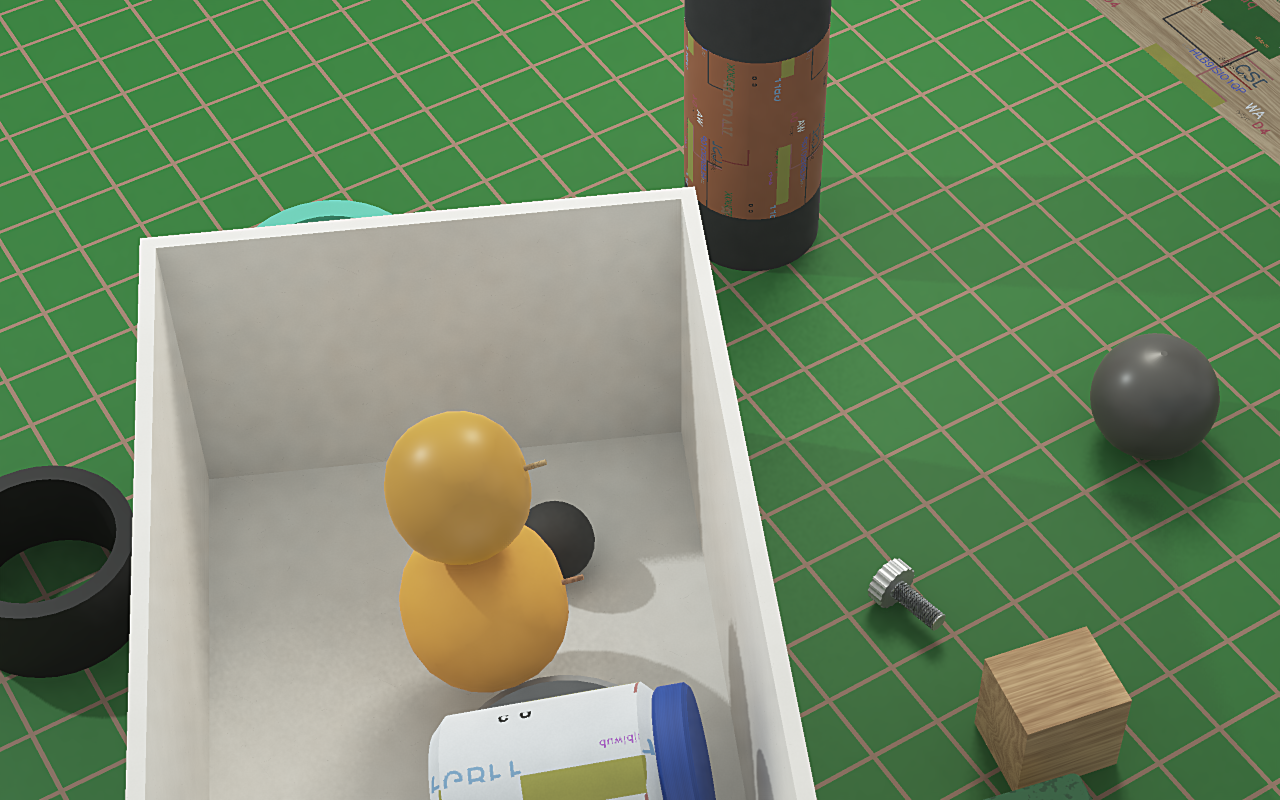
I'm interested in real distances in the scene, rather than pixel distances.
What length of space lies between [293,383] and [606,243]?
0.175m

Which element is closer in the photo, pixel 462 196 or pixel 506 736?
pixel 506 736

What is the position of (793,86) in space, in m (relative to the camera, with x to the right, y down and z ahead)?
(0.079, -0.162, 1.236)

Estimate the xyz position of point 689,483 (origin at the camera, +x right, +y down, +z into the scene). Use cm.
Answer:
(2.5, 4.3, 122.5)

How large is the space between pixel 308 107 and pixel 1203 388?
559 mm

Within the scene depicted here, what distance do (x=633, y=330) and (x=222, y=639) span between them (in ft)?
0.825

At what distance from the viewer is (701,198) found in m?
1.307

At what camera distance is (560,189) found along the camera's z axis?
137.7 cm

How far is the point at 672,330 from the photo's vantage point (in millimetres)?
1191

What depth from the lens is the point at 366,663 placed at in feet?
3.783

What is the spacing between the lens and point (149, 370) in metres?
1.056

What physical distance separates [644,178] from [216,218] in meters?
0.246

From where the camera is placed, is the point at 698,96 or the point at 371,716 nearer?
the point at 371,716

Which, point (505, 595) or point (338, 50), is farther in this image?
point (338, 50)

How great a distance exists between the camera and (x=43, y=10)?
4.892 ft

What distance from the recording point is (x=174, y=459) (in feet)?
3.605

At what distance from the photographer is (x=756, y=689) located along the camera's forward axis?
3.309ft
